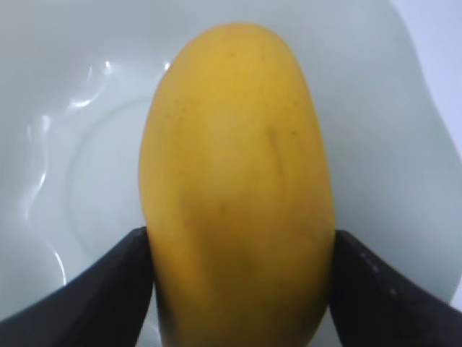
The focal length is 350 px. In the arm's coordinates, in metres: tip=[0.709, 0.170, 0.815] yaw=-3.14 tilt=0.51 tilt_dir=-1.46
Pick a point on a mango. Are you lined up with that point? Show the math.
Mango: pixel (238, 166)
Spot straight below the gripper: (237, 254)
Gap right in the picture ≈ 0.002 m
Gap up in the picture ≈ 0.025 m
Picture right, in the arm's axes = (cos(yaw), sin(yaw)) = (cos(-3.14), sin(-3.14)) = (-1.000, -0.002)
Picture up, in the arm's axes = (-sin(yaw), cos(yaw)) = (0.002, -1.000)
Move = gap right × picture right + gap up × picture up = 0.002 × (-1.000, -0.002) + 0.025 × (0.002, -1.000) = (-0.002, -0.025) m
New position = tip + move = (0.709, 0.170) + (-0.002, -0.025) = (0.707, 0.145) m
Distance to move = √((-0.002)² + (-0.025)²) = 0.025 m
Lined up (within 0.02 m)? 0.025 ≥ 0.02, so no
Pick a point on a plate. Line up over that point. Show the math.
Plate: pixel (80, 116)
Spot straight below the gripper: (237, 254)
Gap right in the picture ≈ -0.079 m
Gap up in the picture ≈ 0.059 m
Picture right, in the arm's axes = (cos(yaw), sin(yaw)) = (cos(-3.14), sin(-3.14)) = (-1.000, -0.002)
Picture up, in the arm's axes = (-sin(yaw), cos(yaw)) = (0.002, -1.000)
Move = gap right × picture right + gap up × picture up = -0.079 × (-1.000, -0.002) + 0.059 × (0.002, -1.000) = (0.079, -0.059) m
New position = tip + move = (0.709, 0.170) + (0.079, -0.059) = (0.788, 0.111) m
Distance to move = √(0.079² + (-0.059)²) = 0.099 m
Already lined up (within 0.02 m)? 0.099 ≥ 0.02, so no
